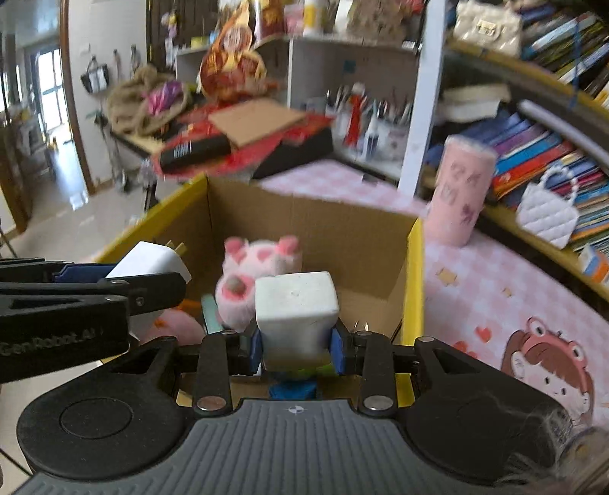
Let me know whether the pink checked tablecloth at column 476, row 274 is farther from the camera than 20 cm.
yes
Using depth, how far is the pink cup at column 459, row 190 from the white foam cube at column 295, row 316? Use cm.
37
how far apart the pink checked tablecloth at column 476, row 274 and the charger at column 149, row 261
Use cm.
42
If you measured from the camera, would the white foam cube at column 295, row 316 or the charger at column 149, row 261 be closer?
white foam cube
